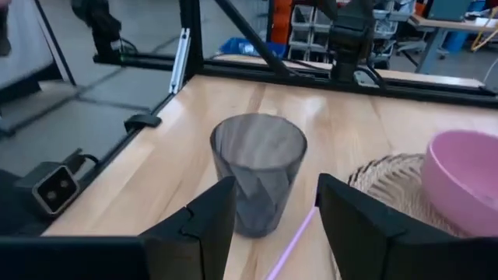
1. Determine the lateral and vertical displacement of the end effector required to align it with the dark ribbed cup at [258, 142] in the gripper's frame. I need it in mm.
2 left and 42 down
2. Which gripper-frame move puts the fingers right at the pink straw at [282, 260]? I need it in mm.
23 right, 149 down and 103 forward
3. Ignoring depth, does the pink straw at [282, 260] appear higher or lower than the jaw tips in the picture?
lower
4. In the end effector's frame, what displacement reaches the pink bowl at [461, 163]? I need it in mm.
270 right, 89 down and 206 forward
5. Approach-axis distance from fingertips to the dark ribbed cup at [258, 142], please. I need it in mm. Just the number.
161
